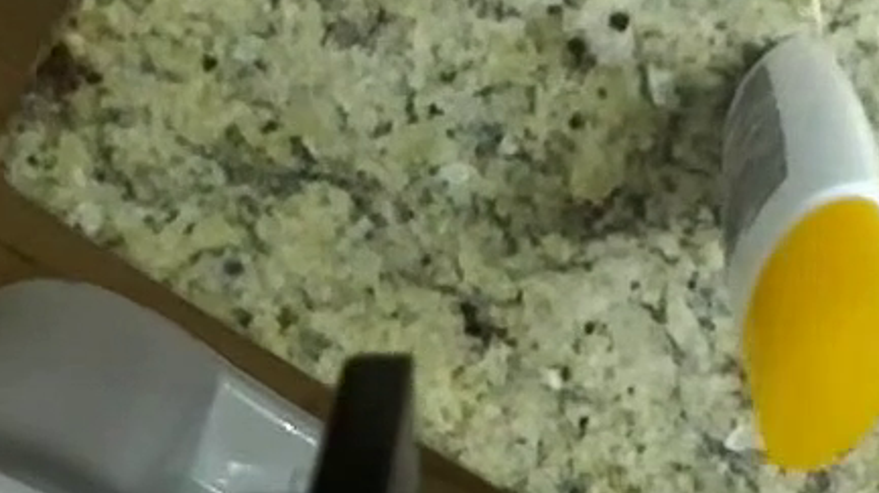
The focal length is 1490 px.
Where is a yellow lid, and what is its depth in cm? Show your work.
Position in the image: (831, 305)
Endpoints: (798, 221), (857, 440)
Size in pixels = √((857 − 798)² + (440 − 221)²) = 227 px
True size ≈ 3.7 cm
Depth = focal length × true size ÷ size in pixels = 1490 × 3.7 ÷ 227 = 24.3 cm
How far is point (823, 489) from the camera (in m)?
0.37
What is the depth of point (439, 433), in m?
0.38
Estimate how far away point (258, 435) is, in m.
1.21
